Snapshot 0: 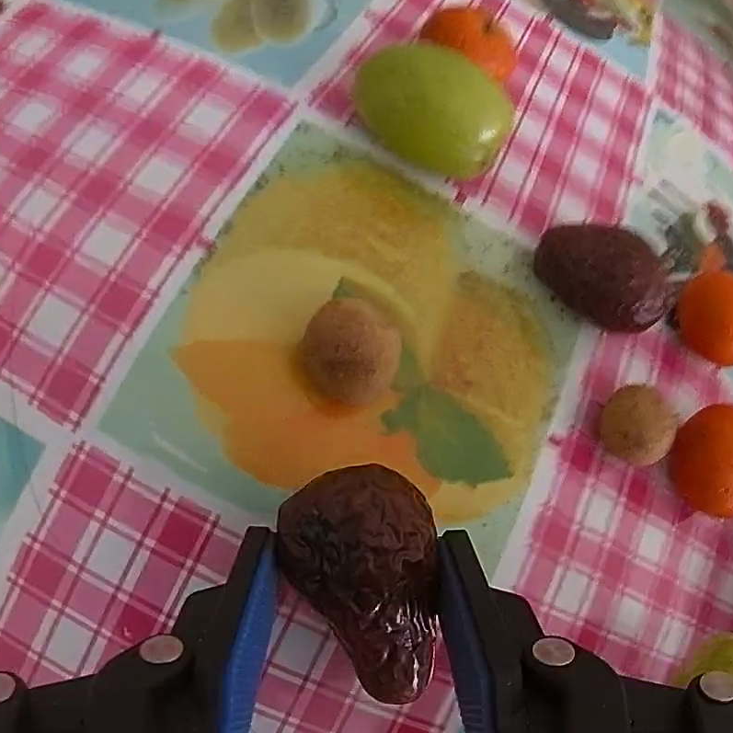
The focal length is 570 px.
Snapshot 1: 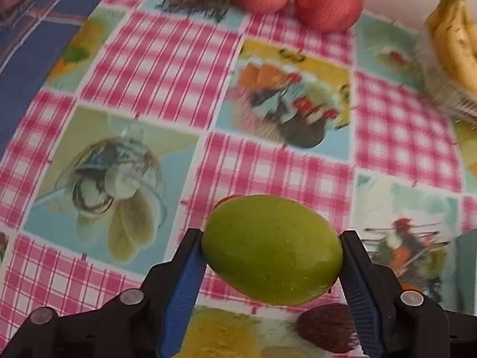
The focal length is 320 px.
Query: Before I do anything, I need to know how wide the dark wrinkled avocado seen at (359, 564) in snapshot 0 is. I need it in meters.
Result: roughly 0.029m
